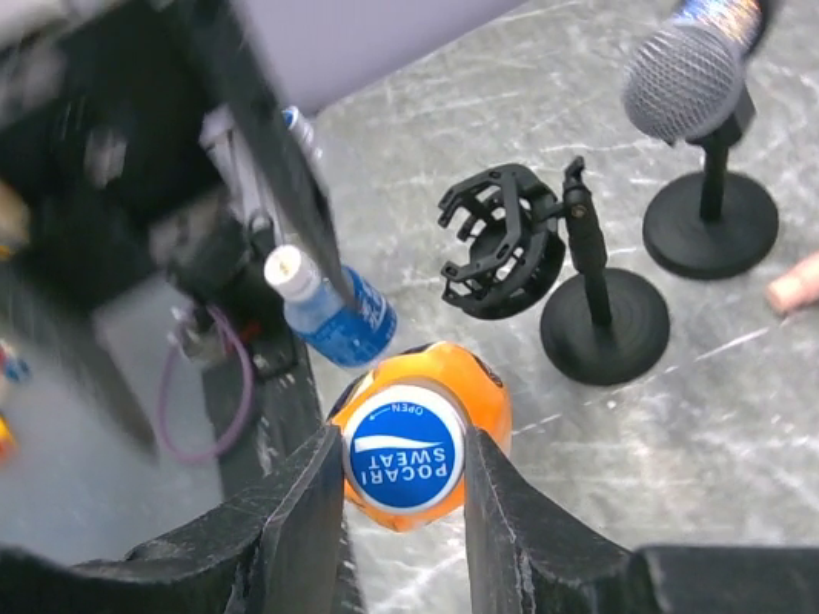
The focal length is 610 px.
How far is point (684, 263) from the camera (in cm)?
51.7
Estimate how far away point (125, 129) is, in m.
0.209
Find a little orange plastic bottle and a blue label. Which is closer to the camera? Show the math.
Little orange plastic bottle: at (403, 418), depth ≈ 14.1 cm
Blue label: at (351, 338), depth ≈ 44.9 cm
Compare the depths: 14.1 < 44.9
Closer to the camera: little orange plastic bottle
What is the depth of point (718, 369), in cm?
48.6
